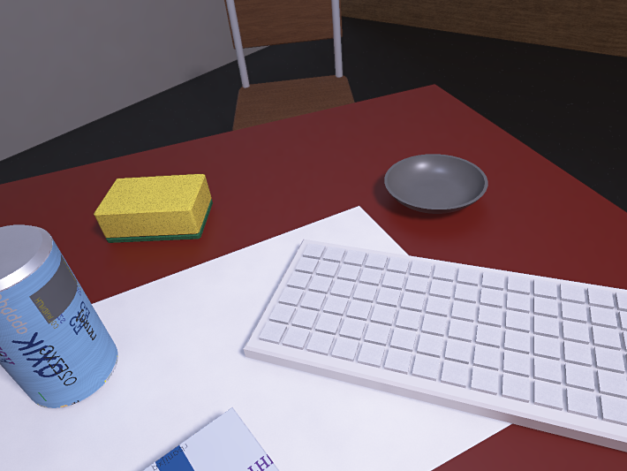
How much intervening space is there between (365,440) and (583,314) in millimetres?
183

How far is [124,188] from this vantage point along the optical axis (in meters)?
0.49

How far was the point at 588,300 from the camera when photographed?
34.7 centimetres

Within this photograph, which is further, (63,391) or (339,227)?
(339,227)

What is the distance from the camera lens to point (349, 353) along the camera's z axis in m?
0.33

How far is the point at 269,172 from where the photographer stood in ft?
1.83

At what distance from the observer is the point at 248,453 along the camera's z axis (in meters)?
0.27

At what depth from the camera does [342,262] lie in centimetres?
40.5

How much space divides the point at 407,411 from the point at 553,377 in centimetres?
9.6

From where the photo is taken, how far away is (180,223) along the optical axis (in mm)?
458

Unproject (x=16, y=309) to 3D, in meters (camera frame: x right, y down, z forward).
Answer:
(-0.173, 0.043, 0.271)

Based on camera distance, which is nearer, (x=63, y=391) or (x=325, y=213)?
(x=63, y=391)

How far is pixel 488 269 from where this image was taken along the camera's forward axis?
38.2cm

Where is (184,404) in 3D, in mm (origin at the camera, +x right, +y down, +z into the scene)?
(-92, 119, 327)

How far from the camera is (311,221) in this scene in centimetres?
47.8

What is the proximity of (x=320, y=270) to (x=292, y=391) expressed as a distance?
0.11 m

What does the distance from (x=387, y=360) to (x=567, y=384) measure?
0.376ft

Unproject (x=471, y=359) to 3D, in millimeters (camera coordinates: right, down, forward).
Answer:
(109, 85, 318)

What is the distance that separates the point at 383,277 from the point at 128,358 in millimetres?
214

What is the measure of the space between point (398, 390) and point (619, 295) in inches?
7.25
